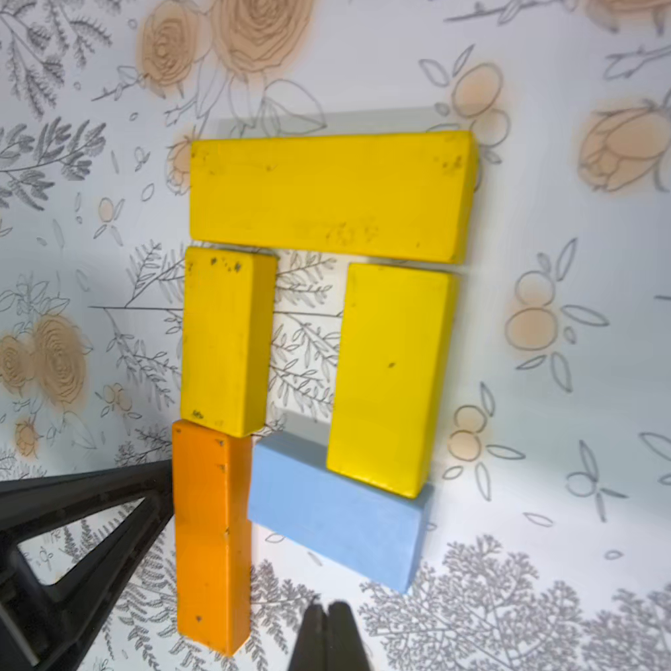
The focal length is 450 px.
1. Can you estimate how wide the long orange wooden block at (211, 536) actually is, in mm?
31 millimeters.
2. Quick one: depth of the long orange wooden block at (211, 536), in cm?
17.1 centimeters.
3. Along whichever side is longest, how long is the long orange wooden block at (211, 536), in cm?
8.7 centimeters.
